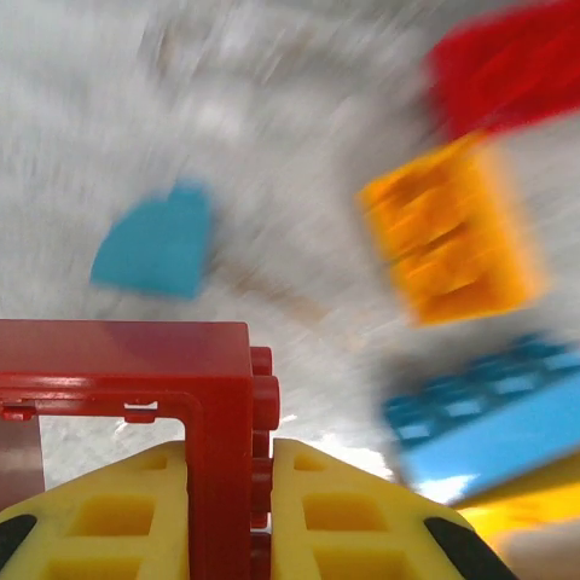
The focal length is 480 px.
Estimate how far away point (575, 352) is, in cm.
13.3
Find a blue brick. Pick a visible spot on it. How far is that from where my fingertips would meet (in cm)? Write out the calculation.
Where the fingertips would meet: at (228, 469), depth ≈ 9.3 cm
Blue brick: at (483, 425), depth ≈ 13.4 cm
Ahead = object depth - fingertip depth = 13.4 - 9.3 = 4.1 cm
Right of the fingertips ≈ 7.3 cm
Down from the fingertips ≈ 0.3 cm
Straight-line distance = √(ahead² + right² + down²) = √(4.1² + 7.3² + 0.3²) = 8.4 cm
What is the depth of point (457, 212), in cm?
12.8
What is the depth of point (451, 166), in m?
0.125
